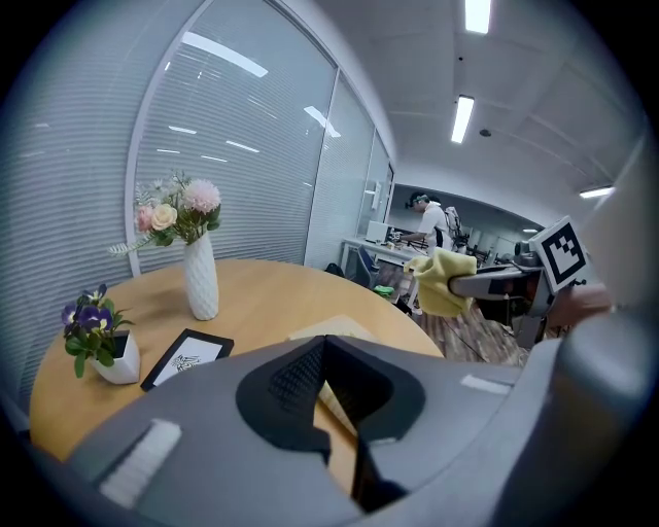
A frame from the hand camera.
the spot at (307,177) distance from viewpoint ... 106 centimetres
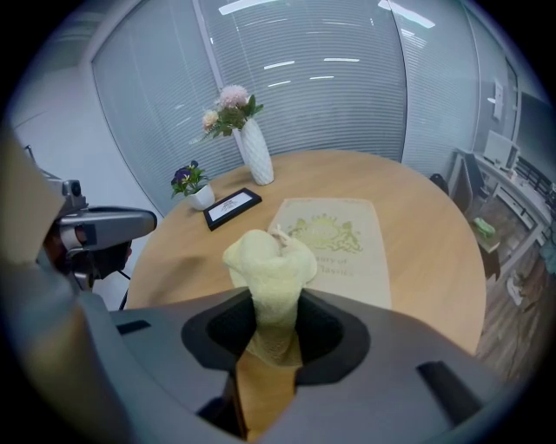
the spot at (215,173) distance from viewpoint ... 82 centimetres
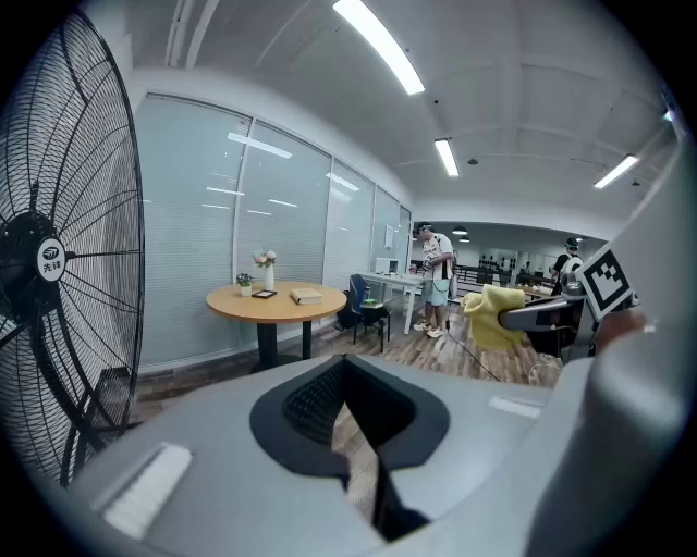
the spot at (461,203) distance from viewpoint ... 359 centimetres
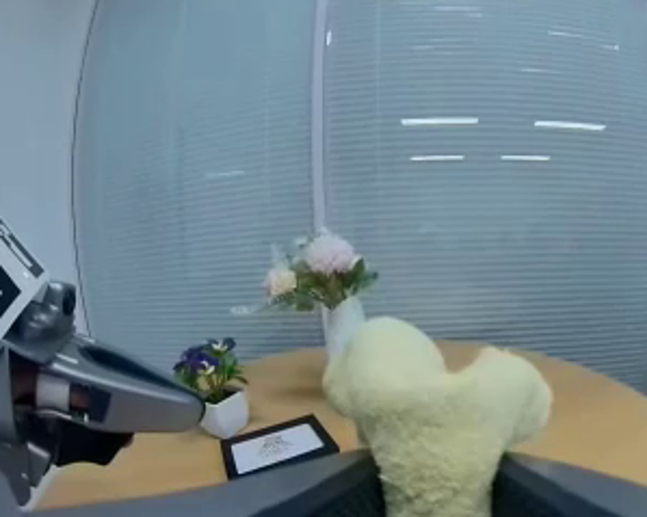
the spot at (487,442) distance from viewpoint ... 7 centimetres
